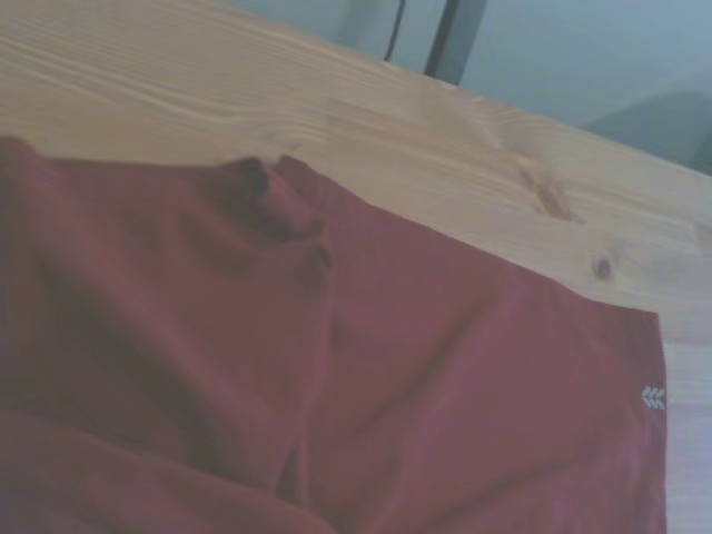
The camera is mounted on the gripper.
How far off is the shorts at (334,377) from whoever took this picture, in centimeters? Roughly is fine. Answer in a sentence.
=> The shorts at (334,377) appears at a camera distance of 34 centimeters.
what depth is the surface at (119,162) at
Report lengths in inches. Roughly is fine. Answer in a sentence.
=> The surface at (119,162) has a depth from the camera of 13 inches.
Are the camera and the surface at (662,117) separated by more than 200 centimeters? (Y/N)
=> N
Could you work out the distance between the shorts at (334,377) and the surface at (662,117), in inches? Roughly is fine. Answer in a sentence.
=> Measured in 3D, the distance from the shorts at (334,377) to the surface at (662,117) is 35 inches.
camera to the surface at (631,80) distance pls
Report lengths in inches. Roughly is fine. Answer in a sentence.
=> The camera sees the surface at (631,80) at a depth of 38 inches.
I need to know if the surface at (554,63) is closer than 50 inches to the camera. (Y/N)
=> Y
